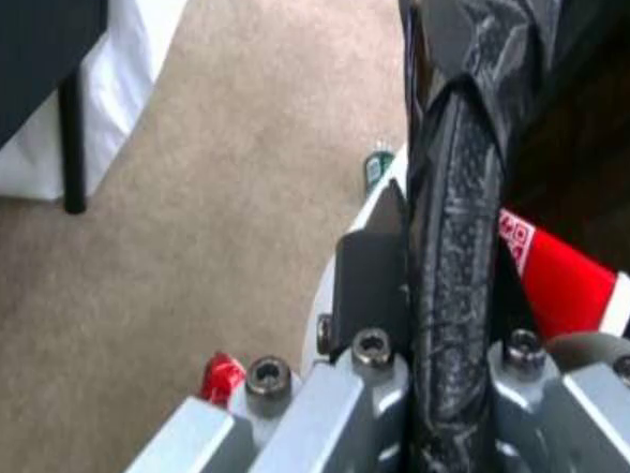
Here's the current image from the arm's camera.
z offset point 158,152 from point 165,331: 145 mm.
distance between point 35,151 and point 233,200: 250 mm.
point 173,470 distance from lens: 75 mm.
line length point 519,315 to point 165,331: 584 mm.
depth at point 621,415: 71 mm.
